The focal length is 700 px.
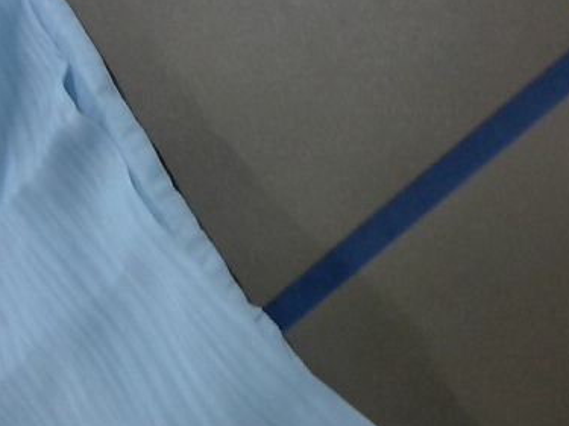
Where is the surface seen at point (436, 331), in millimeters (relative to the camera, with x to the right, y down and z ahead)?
(43, 33, 201)

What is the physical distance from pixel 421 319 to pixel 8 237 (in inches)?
5.30

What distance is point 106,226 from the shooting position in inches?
8.42

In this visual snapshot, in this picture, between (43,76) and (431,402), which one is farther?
(43,76)

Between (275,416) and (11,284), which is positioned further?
(11,284)

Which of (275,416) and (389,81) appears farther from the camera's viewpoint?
(389,81)

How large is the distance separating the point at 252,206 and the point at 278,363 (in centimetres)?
5.1

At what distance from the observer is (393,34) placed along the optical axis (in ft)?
0.710

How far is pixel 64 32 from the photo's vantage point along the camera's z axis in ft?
0.740

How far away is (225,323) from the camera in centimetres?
19.6

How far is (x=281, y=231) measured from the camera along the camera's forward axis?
215mm

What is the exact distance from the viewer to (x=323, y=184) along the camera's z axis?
214mm

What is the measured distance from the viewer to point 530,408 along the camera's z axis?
0.193 meters

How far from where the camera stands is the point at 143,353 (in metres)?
0.207

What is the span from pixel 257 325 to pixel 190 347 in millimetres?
21

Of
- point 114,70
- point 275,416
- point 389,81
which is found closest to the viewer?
point 275,416

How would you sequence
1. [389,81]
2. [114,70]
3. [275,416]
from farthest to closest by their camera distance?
[114,70] > [389,81] > [275,416]

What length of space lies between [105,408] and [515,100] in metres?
0.151

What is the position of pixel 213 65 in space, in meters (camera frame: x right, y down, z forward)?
(-0.023, -0.048, 0.228)

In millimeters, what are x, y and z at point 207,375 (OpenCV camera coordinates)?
(-22, 45, 197)

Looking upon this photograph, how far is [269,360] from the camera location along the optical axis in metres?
0.192

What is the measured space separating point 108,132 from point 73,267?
44 mm

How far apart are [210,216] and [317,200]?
0.035 m
